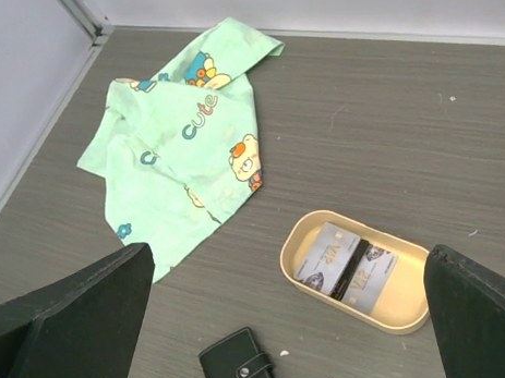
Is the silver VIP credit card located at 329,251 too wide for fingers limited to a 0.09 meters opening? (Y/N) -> N
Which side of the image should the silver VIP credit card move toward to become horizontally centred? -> left
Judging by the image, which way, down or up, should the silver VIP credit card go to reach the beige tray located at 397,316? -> down
